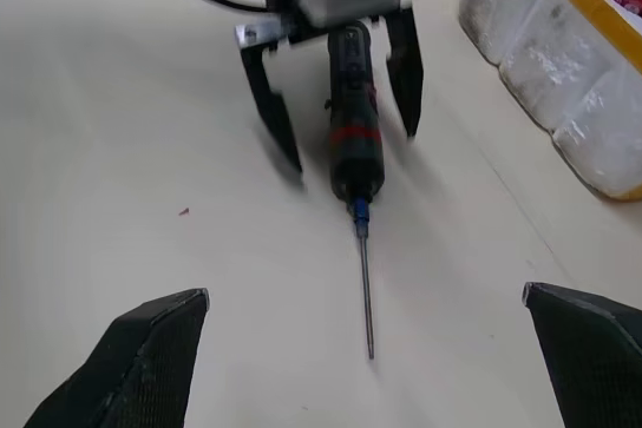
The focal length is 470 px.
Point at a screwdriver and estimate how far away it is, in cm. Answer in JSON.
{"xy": [356, 162], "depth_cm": 27.7}
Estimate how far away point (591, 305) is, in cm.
7.9
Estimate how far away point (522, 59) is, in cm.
37.7
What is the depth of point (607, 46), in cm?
31.3
